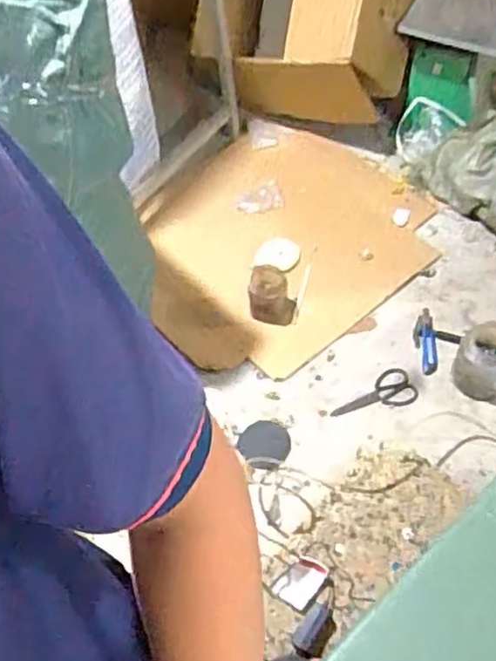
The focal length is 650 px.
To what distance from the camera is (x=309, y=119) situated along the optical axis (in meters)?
1.929

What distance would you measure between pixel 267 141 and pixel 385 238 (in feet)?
1.493

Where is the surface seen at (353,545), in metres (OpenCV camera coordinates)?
(0.219, 0.442, 1.284)

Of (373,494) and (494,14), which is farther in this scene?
(494,14)

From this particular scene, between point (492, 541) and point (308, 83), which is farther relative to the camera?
point (308, 83)

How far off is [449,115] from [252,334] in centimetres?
76.1

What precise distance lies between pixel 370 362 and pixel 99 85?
0.823 metres

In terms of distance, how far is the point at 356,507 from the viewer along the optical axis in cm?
133.4

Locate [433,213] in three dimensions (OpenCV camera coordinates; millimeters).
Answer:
(481, -289, 1756)

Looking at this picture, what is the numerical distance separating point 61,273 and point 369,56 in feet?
5.442

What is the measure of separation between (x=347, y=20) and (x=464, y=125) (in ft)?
1.250

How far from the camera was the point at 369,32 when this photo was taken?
5.624 ft

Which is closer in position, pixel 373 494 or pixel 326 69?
pixel 373 494

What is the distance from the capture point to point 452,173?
1.755 metres

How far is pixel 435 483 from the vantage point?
1.344m

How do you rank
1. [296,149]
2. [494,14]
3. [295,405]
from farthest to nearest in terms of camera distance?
1. [296,149]
2. [494,14]
3. [295,405]

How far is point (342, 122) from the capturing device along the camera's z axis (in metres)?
1.883

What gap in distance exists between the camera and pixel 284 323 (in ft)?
5.424

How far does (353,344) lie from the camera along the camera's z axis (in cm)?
160.9

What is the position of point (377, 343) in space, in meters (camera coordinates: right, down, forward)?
(0.315, 0.038, 1.599)

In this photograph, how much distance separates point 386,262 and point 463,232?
0.663 feet

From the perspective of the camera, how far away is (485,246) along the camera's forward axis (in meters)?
1.676

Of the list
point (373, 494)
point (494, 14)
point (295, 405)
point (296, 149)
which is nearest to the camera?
point (373, 494)
